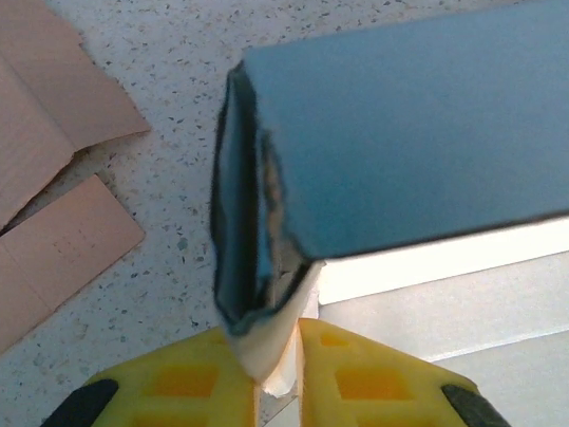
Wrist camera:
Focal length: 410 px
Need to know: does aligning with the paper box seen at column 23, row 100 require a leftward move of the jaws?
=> Yes.
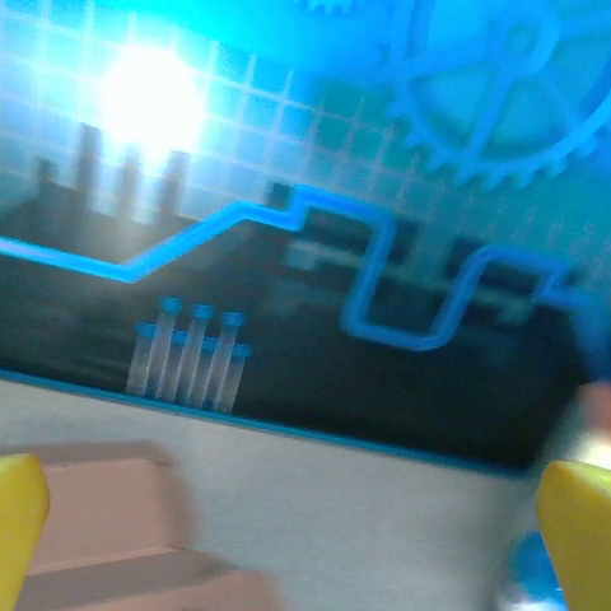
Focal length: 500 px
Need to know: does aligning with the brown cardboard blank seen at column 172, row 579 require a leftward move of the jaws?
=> Yes.
